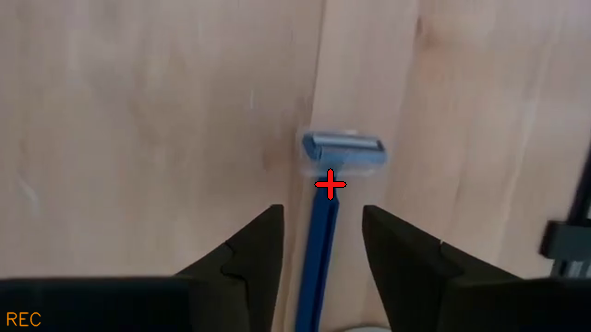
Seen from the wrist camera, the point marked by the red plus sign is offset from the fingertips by 0.5 centimeters right.
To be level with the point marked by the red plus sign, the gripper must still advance 3.6 centimeters.
